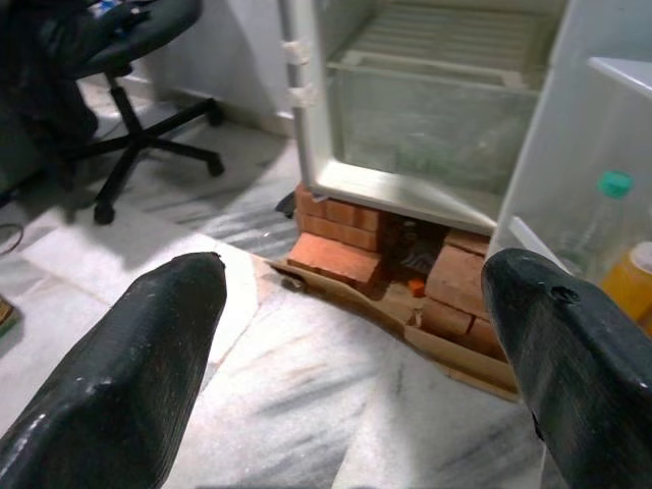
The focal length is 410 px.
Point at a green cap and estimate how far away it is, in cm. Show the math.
Location: (614, 183)
Edges: (611, 196), (619, 172)
Apparent span = √((619 - 611)² + (196 - 172)²) = 25 px
Actual span ≈ 2.6 cm
Distance = focal length · actual span / apparent span = 410 · 2.6 / 25 = 42.6 cm
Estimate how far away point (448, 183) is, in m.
0.811
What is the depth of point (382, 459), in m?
0.712
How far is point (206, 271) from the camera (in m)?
0.091
